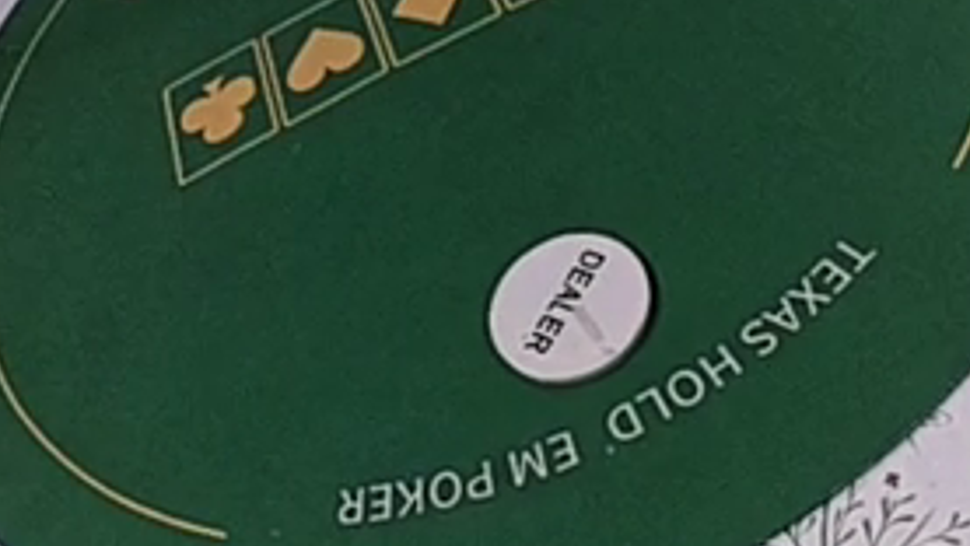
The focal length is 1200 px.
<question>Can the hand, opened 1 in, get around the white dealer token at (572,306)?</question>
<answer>no</answer>
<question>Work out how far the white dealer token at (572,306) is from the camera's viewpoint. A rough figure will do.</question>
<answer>around 34 cm</answer>
